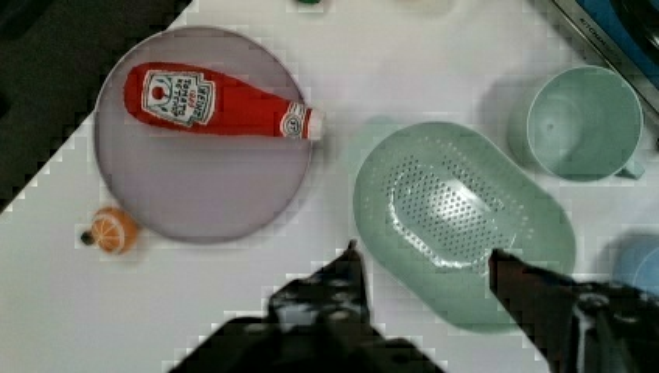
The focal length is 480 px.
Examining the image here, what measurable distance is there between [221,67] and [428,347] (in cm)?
41.2

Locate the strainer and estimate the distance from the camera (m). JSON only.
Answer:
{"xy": [457, 202], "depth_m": 0.544}

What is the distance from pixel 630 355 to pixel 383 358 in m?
0.046

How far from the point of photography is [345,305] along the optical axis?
11.6 cm

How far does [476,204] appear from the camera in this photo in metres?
0.543

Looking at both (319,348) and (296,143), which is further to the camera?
(296,143)

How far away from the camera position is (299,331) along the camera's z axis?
0.110 meters

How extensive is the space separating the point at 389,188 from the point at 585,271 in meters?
0.258

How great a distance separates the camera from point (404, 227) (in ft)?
1.785

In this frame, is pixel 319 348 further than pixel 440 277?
No

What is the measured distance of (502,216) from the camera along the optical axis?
0.540 m

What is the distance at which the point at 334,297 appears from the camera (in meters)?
0.122

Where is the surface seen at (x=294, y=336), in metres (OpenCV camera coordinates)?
(-0.010, 0.035, 0.109)

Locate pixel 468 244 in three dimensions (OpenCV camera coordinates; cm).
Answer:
(15.0, 7.2, 54.5)

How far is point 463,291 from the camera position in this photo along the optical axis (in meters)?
0.535

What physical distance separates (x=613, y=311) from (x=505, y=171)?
43.2 centimetres

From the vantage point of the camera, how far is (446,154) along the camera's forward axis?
540mm

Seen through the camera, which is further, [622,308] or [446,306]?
[446,306]
